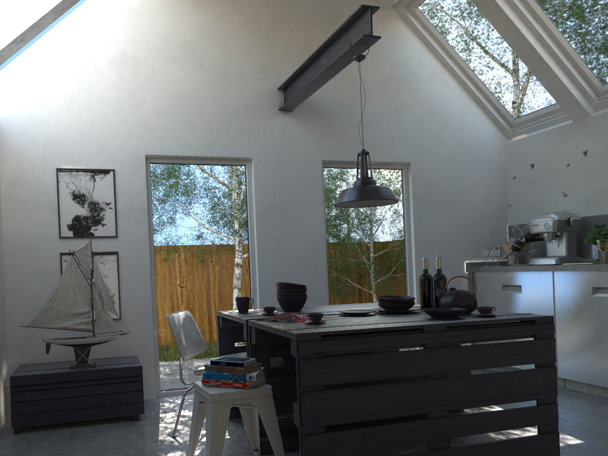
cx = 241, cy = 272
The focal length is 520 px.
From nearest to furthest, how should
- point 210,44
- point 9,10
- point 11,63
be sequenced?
point 9,10
point 11,63
point 210,44

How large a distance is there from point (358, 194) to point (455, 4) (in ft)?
9.08

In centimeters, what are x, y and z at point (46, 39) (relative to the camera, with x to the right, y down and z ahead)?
(-158, -193, 430)

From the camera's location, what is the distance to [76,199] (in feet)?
14.3

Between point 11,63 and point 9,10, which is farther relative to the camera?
point 11,63

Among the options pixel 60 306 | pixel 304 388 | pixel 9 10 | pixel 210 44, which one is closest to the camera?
pixel 304 388

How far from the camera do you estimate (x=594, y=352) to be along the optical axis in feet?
13.4

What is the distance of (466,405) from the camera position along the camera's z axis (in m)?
2.64

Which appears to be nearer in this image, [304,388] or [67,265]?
[304,388]

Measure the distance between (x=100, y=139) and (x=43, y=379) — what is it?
2.04 meters

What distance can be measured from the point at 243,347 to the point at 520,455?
1.94m

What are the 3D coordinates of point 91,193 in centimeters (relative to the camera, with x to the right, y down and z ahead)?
(-124, -67, 438)

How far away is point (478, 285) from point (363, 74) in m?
2.41

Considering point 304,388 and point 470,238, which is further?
point 470,238

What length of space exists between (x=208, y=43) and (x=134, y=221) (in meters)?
1.75

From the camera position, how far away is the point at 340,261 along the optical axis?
201 inches

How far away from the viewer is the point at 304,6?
4944 millimetres

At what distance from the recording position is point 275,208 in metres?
4.84

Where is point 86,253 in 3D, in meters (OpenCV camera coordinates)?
(-1.17, -0.15, 3.95)

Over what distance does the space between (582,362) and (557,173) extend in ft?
6.11

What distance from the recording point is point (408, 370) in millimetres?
2555

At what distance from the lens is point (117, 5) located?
446 centimetres

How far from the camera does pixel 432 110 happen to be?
5.32 m
